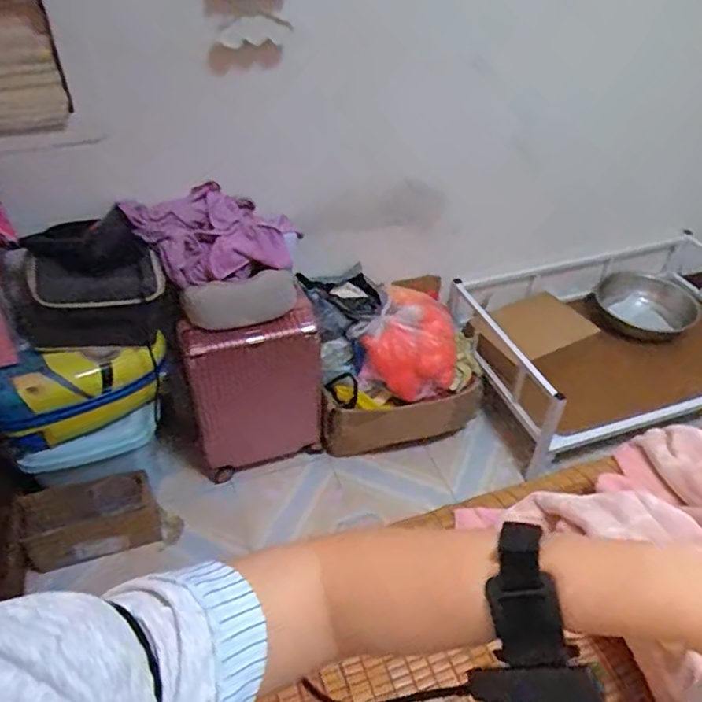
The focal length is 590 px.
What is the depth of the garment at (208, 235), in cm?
124.1
